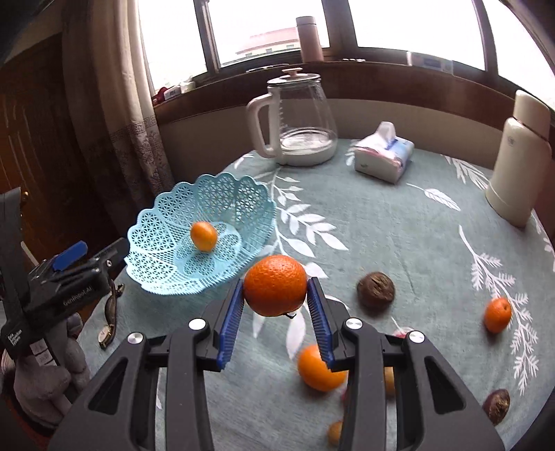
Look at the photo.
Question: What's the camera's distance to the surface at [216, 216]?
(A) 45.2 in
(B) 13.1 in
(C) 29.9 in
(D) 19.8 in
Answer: B

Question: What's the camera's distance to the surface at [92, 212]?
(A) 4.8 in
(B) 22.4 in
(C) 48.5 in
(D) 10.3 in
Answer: C

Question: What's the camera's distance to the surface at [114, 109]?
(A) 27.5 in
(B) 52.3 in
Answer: A

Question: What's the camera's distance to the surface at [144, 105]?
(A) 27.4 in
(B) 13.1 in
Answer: A

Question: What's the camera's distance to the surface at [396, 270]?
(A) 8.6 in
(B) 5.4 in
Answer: A

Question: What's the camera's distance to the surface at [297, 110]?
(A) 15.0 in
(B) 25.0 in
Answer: A

